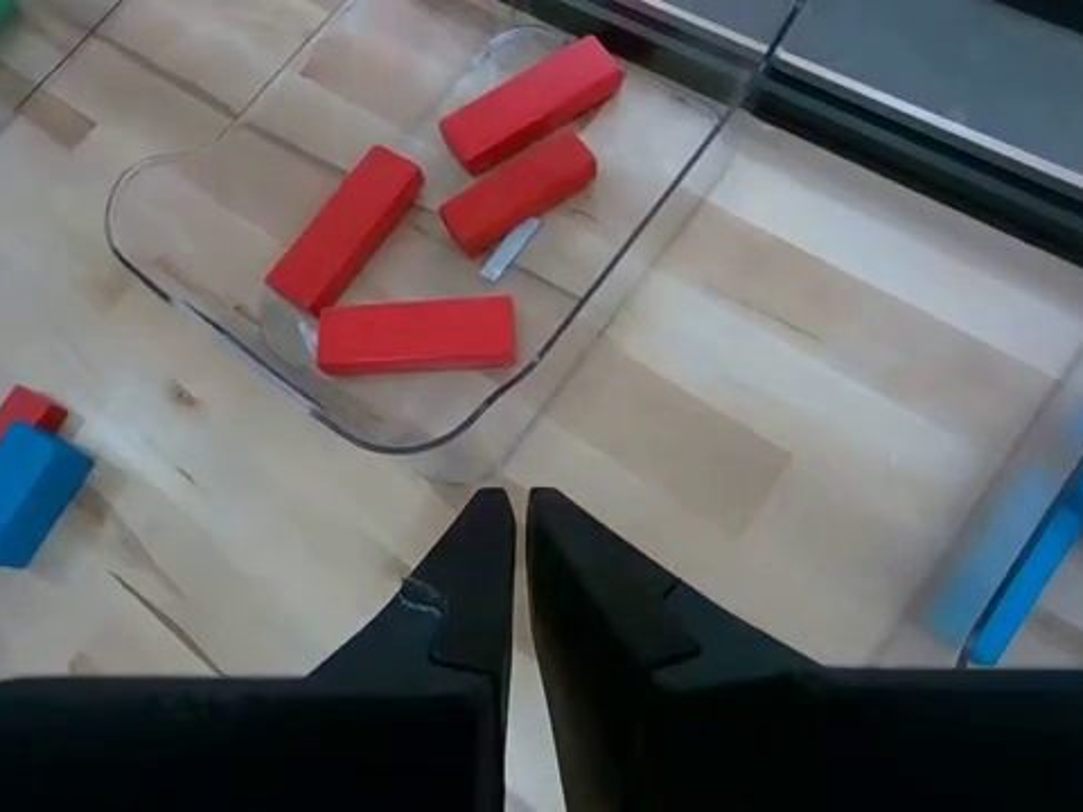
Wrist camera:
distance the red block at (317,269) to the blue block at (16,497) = 7 inches
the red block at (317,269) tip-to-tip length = 4 inches
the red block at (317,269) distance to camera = 14 inches
